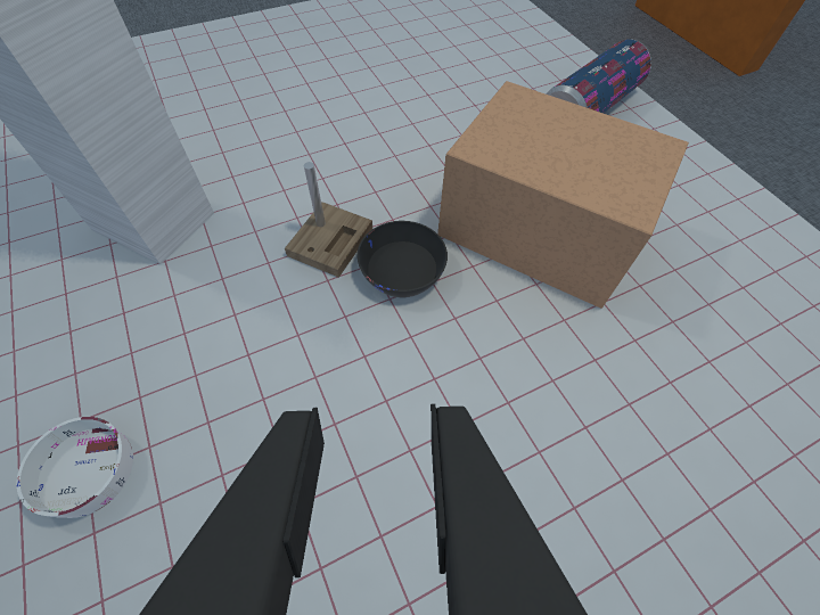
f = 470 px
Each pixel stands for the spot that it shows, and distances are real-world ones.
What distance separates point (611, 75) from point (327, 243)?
34.0 cm
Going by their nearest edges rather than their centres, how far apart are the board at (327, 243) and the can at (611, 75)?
23.1 cm
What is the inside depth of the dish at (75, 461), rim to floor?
1.5 cm
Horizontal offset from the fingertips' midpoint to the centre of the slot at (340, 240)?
23.2 cm
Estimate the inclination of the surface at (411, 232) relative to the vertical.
21 degrees
